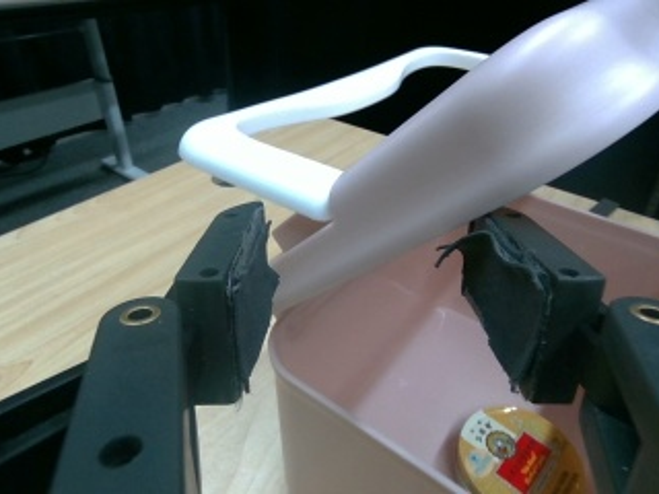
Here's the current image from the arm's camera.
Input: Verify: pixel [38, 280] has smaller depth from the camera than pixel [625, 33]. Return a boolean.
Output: False
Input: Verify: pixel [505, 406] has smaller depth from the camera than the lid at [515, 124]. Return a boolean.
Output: False
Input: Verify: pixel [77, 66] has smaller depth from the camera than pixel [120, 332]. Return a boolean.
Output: False
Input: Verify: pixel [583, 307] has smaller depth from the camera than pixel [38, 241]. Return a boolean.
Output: True
